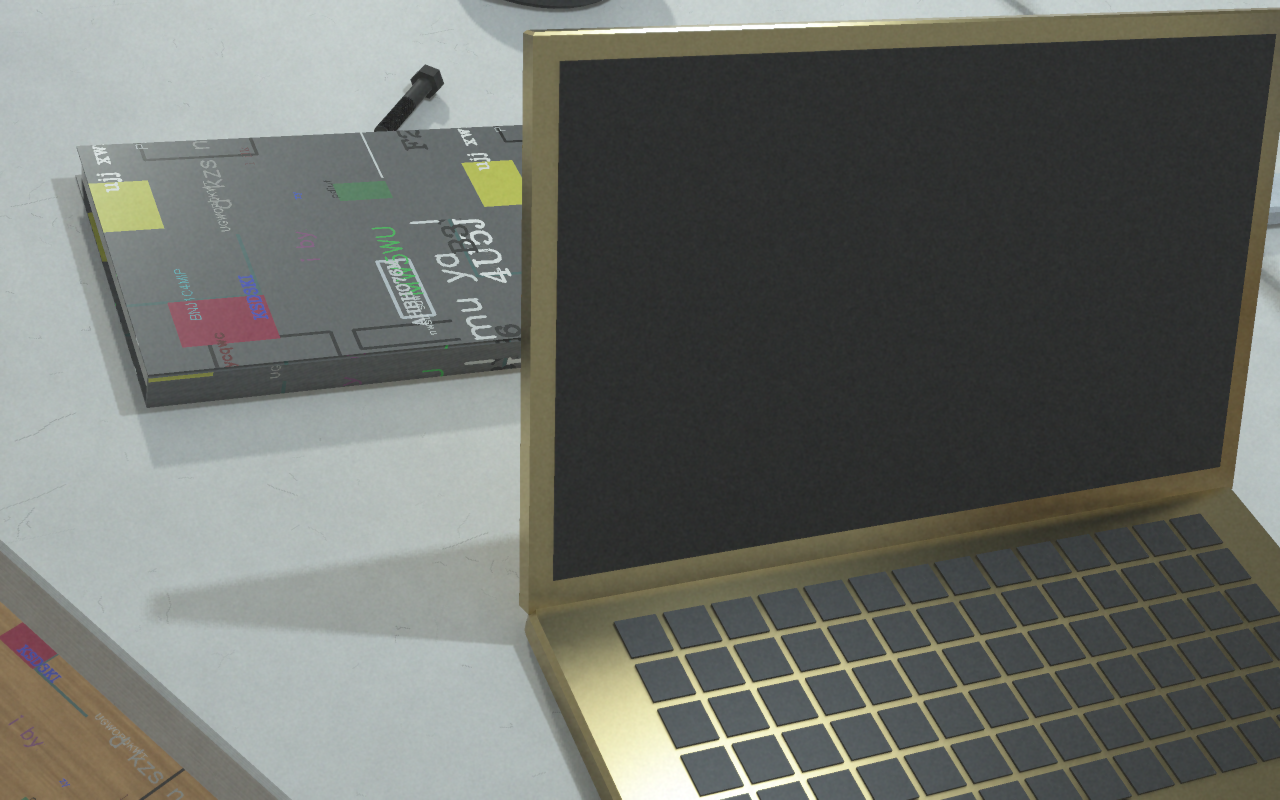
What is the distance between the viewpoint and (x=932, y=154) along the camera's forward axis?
0.648 metres

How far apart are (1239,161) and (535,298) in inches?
11.71

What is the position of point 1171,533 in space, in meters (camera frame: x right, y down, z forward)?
(0.211, 0.053, 0.732)

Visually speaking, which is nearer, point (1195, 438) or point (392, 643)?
point (392, 643)

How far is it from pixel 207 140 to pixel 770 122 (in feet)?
0.901

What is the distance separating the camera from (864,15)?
1014 mm

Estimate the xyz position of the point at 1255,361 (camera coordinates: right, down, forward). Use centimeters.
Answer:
(28.5, -1.8, 85.6)

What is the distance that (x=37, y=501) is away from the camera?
0.630 m

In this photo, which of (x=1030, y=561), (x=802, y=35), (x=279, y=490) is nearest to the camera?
(x=802, y=35)

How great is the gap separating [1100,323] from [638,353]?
0.198 meters

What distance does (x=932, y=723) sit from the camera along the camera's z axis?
0.632 metres

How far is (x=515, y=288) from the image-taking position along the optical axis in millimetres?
747

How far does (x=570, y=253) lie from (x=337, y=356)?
0.138m

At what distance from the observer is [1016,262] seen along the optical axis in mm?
679

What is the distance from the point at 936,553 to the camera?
27.33 inches

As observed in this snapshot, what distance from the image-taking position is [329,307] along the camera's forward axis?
71.3cm
